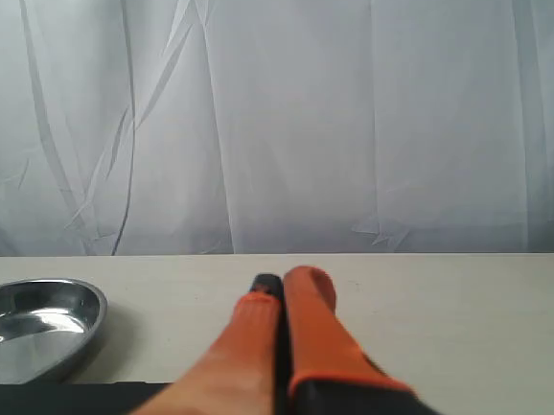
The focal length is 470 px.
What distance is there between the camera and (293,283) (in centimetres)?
10.7

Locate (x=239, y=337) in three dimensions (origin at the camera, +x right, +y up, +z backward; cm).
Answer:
(-0.7, -2.3, -8.5)

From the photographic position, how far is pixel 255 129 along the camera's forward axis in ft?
2.421

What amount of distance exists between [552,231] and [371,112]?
33.5 centimetres

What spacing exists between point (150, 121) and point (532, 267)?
23.37 inches

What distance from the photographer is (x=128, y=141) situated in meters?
0.778

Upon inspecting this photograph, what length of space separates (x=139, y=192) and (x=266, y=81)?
0.291 meters

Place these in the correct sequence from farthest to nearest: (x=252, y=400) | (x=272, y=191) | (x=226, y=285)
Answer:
(x=272, y=191)
(x=226, y=285)
(x=252, y=400)

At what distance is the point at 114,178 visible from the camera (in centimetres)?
80.7

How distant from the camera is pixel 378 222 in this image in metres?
0.763

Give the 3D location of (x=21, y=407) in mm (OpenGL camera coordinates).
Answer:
(-215, -168, -415)

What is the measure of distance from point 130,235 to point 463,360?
23.08 inches

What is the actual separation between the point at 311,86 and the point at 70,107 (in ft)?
1.287

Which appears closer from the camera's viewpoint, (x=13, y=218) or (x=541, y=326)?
(x=541, y=326)

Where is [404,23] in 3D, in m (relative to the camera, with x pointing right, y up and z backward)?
(0.179, 0.258, -0.650)

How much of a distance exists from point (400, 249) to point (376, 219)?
0.066 metres

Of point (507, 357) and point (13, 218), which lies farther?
point (13, 218)

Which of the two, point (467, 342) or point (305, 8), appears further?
point (305, 8)

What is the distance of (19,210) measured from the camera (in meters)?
0.853

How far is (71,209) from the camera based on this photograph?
0.838 meters

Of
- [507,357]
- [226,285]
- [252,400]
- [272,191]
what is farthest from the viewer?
[272,191]

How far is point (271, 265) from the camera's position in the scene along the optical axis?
665 mm

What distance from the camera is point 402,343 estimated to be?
19.05 inches
